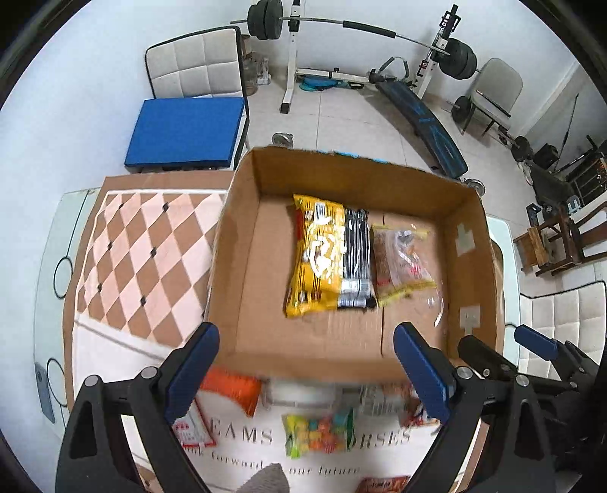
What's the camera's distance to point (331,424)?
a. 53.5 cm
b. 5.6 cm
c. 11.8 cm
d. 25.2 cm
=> d
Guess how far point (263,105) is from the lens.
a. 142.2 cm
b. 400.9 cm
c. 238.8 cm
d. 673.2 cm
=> a
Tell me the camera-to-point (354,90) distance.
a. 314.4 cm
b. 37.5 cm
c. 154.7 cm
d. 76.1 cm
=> c
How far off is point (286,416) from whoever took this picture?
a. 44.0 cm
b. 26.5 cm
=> b
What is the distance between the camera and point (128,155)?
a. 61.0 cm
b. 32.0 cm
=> a
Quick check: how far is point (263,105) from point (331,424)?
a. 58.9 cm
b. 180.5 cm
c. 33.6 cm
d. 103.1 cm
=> b
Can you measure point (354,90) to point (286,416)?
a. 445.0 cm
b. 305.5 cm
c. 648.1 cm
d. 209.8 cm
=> d
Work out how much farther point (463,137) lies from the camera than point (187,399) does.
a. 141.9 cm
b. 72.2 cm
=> a
